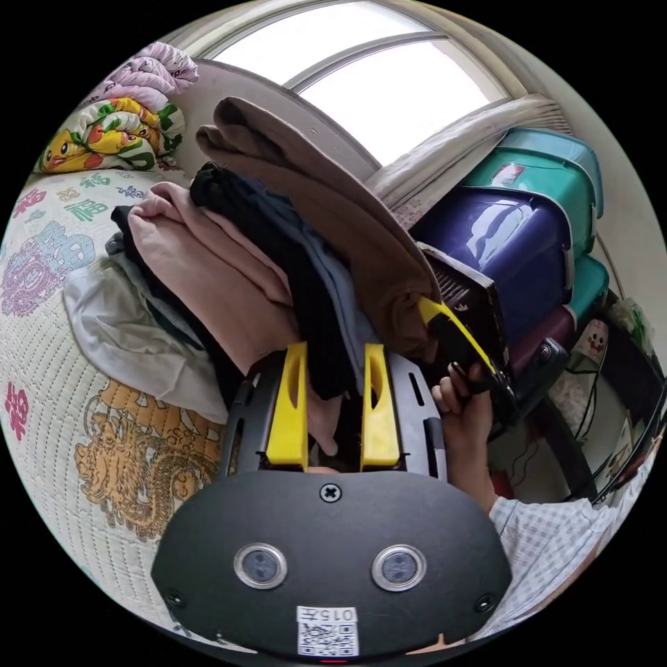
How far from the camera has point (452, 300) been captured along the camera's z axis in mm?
403

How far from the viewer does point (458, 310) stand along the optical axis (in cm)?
38.2
